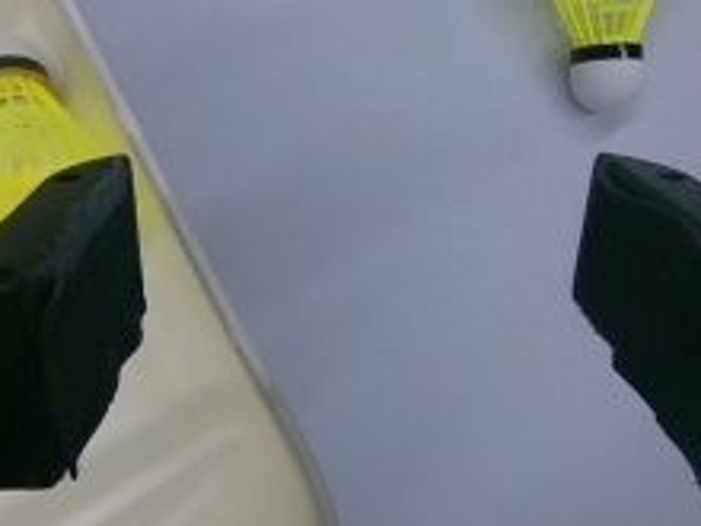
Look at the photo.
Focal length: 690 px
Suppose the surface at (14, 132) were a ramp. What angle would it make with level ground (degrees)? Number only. 13
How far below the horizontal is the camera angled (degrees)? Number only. 76
